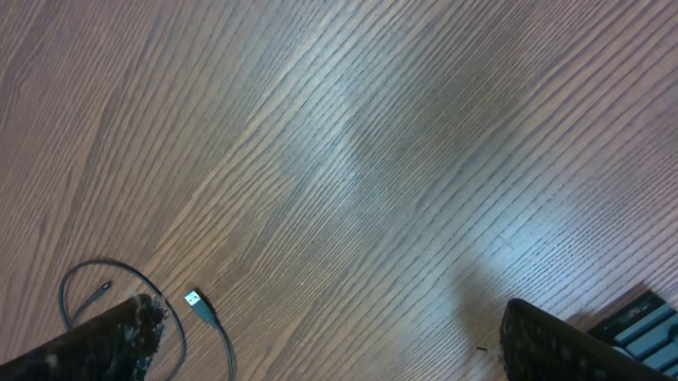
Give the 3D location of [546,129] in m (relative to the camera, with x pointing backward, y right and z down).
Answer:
(-0.281, 0.173, -0.049)

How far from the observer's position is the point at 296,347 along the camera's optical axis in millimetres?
374

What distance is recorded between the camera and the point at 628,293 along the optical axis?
30.5 centimetres

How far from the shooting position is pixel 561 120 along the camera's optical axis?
0.277m

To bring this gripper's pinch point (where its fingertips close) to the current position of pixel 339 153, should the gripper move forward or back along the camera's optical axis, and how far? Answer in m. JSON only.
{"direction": "forward", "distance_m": 0.217}

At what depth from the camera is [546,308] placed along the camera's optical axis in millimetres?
320

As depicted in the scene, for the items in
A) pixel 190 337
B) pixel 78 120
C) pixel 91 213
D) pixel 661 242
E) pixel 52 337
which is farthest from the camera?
pixel 52 337

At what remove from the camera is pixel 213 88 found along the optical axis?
0.313m

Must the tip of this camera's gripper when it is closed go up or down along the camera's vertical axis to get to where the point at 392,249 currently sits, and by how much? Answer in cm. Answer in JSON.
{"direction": "down", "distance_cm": 2.2}

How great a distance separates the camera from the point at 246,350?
1.265ft

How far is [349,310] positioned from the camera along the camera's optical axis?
0.352 metres

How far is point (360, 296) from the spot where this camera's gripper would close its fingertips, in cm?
26.3

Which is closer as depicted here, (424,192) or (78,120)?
(424,192)

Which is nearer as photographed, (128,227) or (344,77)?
(344,77)

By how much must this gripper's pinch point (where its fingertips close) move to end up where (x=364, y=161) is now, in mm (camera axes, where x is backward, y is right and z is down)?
(-215, 26, -60)

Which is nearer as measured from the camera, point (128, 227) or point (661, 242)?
point (661, 242)

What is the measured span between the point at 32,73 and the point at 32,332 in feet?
1.050

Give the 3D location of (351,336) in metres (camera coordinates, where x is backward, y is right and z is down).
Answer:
(-0.360, 0.016, 0.154)

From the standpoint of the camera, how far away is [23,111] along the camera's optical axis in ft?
1.146

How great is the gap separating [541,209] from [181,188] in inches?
13.31

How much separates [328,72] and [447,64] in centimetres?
9.8

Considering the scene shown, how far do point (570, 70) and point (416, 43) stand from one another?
0.121 m

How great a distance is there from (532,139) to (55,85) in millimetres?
448

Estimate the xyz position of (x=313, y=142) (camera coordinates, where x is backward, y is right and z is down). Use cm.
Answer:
(-31.3, -2.1, -4.2)

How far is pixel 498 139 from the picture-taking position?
288 millimetres

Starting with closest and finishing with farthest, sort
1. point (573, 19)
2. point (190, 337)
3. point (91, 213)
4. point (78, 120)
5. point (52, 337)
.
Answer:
point (573, 19)
point (78, 120)
point (91, 213)
point (190, 337)
point (52, 337)

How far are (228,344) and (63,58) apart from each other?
0.338 m
